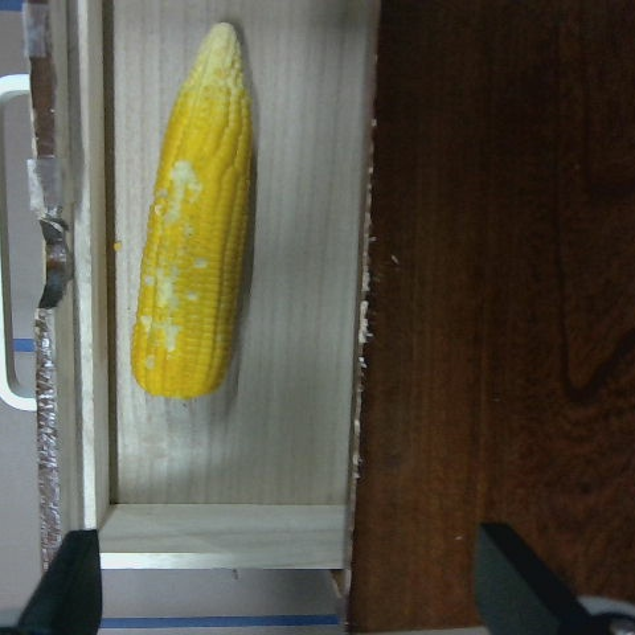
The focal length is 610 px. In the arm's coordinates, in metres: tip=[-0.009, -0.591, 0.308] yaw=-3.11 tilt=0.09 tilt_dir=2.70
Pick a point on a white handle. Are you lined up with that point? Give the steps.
White handle: pixel (9, 86)
Spot straight below the gripper: (232, 369)
Offset right in the picture ≈ -0.103 m
Offset up in the picture ≈ 0.148 m
Picture right, in the arm's axes = (cos(yaw), sin(yaw)) = (cos(-3.11), sin(-3.11)) = (-1.000, -0.032)
Picture up, in the arm's axes = (-sin(yaw), cos(yaw)) = (0.032, -1.000)
Move = offset right * picture right + offset up * picture up = -0.103 * (-1.000, -0.032) + 0.148 * (0.032, -1.000) = (0.108, -0.145) m
New position = tip + move = (-0.009, -0.591) + (0.108, -0.145) = (0.099, -0.736) m
Length of the move = sqrt(0.108^2 + (-0.145)^2) = 0.181 m
Lined up (within 0.02 m)? 0.181 >= 0.02, so no
